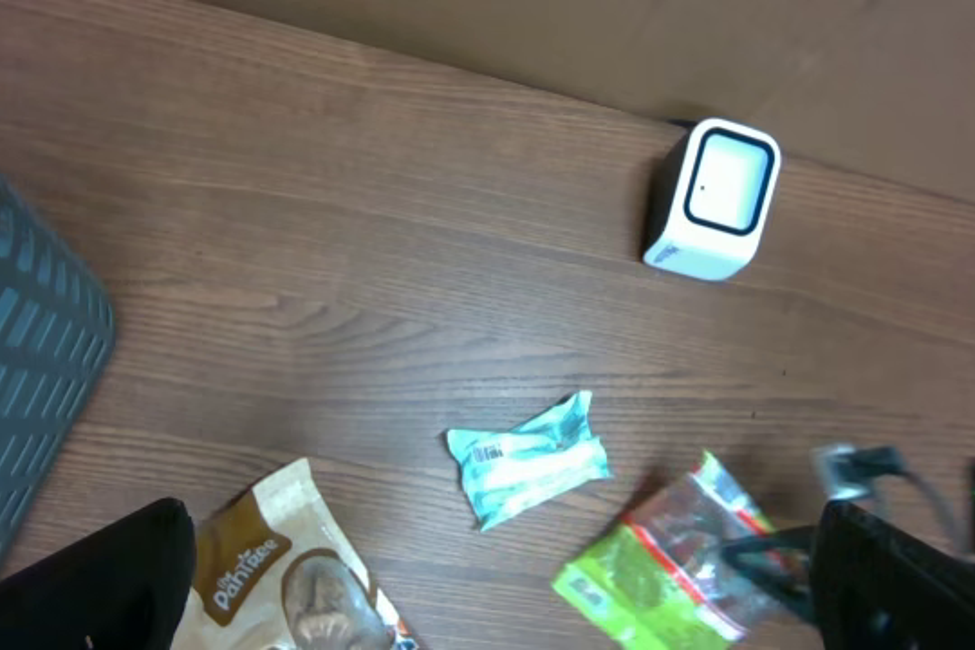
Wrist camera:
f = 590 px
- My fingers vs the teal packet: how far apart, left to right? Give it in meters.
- 0.028m to the right
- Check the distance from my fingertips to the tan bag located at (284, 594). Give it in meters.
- About 0.373m
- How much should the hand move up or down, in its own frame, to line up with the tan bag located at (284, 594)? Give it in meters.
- 0.271m down
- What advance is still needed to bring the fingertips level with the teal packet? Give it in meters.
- About 0.321m
